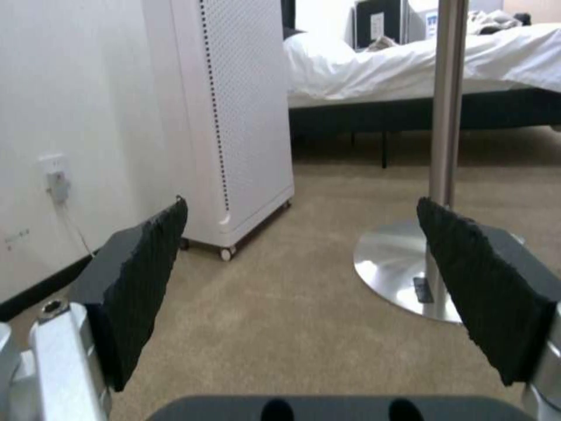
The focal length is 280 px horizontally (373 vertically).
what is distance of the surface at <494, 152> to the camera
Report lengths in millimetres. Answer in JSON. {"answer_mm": 1872}
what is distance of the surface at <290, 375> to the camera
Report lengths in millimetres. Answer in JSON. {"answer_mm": 664}
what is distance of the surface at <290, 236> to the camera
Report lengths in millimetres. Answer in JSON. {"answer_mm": 1253}
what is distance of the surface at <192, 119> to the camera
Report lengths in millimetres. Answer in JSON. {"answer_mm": 1023}
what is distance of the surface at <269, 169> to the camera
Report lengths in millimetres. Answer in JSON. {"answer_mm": 1304}
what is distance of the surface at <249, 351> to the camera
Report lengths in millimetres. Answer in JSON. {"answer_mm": 737}
